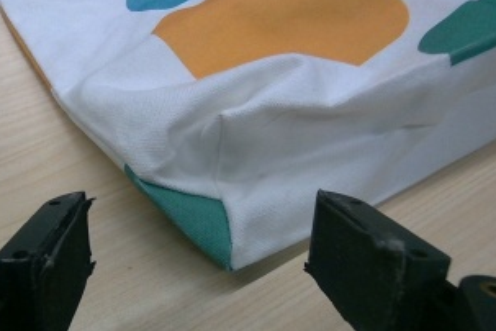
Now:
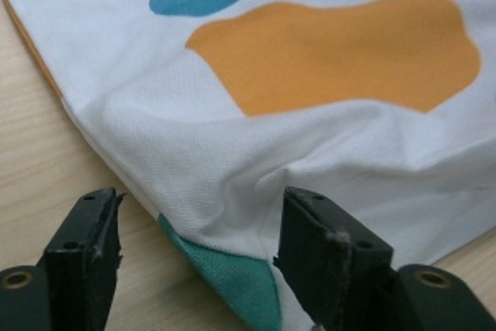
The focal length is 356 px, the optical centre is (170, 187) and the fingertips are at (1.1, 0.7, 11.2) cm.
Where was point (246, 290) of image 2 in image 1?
[199, 221]
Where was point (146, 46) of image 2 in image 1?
[121, 37]
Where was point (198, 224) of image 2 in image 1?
[153, 166]
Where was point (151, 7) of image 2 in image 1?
[127, 6]
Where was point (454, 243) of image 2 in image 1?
[404, 182]
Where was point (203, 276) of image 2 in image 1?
[161, 209]
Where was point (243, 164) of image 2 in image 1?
[185, 114]
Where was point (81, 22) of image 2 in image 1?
[68, 26]
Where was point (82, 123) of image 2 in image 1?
[66, 104]
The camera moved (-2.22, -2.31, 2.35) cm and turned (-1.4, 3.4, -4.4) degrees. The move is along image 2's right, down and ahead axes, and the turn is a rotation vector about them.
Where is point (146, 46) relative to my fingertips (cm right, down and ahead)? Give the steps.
In image 1: (121, 37)
Lens distortion: small
Without the rotation = (121, 37) rotated by (1.4, -3.4, 4.4) degrees = (111, 21)
Shift in x = 111 − 146 = -35 px
Pixels from centre = 111 − 170 = -59 px
Depth = (focal length × move right − pixels from centre × move ahead) / shift = (356 × (-2.22) − (-59) × 2.35) / (-35) = (-790.32 − (-138.65)) / (-35) = -651.67 / (-35) = 18.6 cm
Right of the camera = (x − centre x) × depth / focal length = (146 − 170) × 18.6 / 356 = -1.3 cm
Down from the camera = (y − centre y) × depth / focal length = (46 − 187) × 18.6 / 356 = -7.4 cm
Offset = (right, down, depth) − fingertips = (-1.3, -7.4, 18.6) − (1.1, 0.7, 11.2) = (-2.4, -8.1, 7.4) cm
Would the fingertips close on that exact spot? no
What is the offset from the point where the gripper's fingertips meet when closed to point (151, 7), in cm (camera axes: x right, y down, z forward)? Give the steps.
In image 1: (127, 6)
Lens distortion: small
Without the rotation = (127, 6) rotated by (1.4, -3.4, 4.4) degrees = (119, -10)
Shift in x = 119 − 151 = -32 px
Pixels from centre = 119 − 170 = -51 px
Depth = (focal length × move right − pixels from centre × move ahead) / shift = (356 × (-2.22) − (-51) × 2.35) / (-32) = (-790.32 − (-119.85)) / (-32) = -670.47 / (-32) = 21.0 cm
Right of the camera = (x − centre x) × depth / focal length = (151 − 170) × 21.0 / 356 = -1.1 cm
Down from the camera = (y − centre y) × depth / focal length = (7 − 187) × 21.0 / 356 = -10.6 cm
Offset = (right, down, depth) − fingertips = (-1.1, -10.6, 21.0) − (1.1, 0.7, 11.2) = (-2.2, -11.3, 9.8) cm
Would the fingertips close on that exact spot? no
